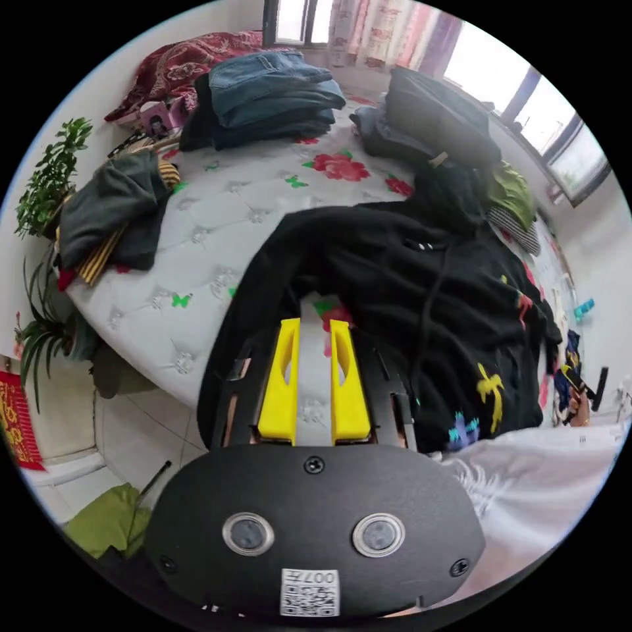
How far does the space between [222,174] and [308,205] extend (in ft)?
0.860

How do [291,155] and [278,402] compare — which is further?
[291,155]

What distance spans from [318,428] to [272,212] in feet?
1.222

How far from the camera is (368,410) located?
69mm

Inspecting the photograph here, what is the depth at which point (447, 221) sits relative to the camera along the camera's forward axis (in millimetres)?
314

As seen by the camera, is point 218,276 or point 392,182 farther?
point 392,182

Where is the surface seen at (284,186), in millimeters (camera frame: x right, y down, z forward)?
(-73, -291, 335)

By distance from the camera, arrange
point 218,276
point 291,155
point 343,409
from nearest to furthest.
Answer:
point 343,409 → point 218,276 → point 291,155

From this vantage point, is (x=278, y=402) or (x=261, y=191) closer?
(x=278, y=402)

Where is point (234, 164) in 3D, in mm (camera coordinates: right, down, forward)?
(-217, -409, 351)

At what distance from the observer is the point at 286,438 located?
2.39 inches

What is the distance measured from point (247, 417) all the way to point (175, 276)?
32.1 cm

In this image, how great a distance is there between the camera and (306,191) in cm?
33.4

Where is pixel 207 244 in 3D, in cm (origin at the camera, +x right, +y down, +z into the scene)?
(-20.0, -13.9, 28.5)

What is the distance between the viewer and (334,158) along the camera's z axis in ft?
1.250

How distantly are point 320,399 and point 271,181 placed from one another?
0.442 m

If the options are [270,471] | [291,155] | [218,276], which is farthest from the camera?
[291,155]

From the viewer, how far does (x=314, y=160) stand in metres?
0.371

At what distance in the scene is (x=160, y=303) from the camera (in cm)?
24.6

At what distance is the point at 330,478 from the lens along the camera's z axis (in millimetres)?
42

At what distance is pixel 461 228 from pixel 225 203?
1.724 feet

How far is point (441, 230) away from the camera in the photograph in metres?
0.318

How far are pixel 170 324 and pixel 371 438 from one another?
0.313 m
